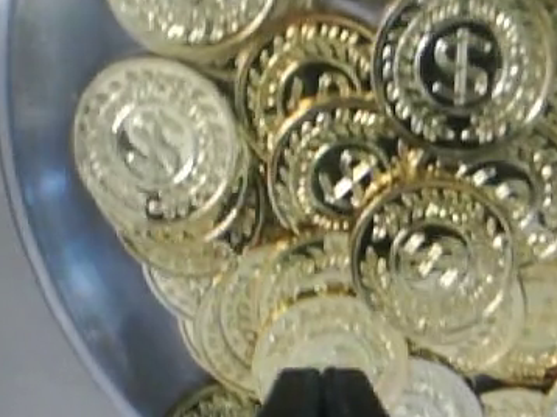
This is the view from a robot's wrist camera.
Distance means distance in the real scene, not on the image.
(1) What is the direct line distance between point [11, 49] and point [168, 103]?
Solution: 31 millimetres
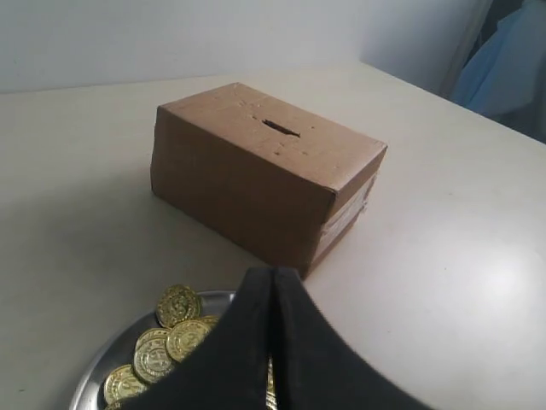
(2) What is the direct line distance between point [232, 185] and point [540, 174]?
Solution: 565 millimetres
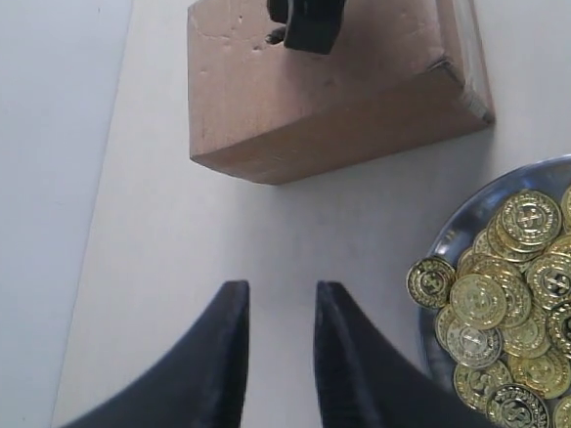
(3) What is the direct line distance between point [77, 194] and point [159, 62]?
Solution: 195 millimetres
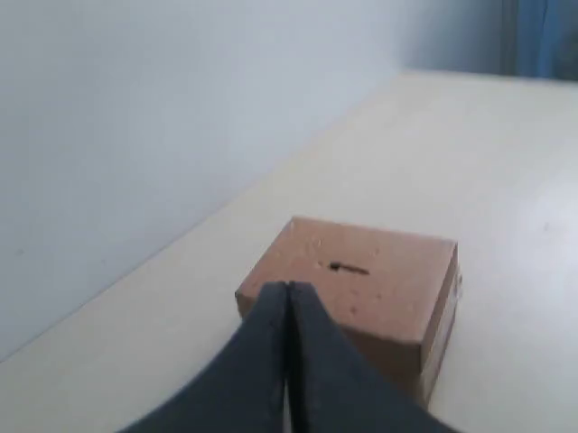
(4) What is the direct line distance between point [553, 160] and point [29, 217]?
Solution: 750 millimetres
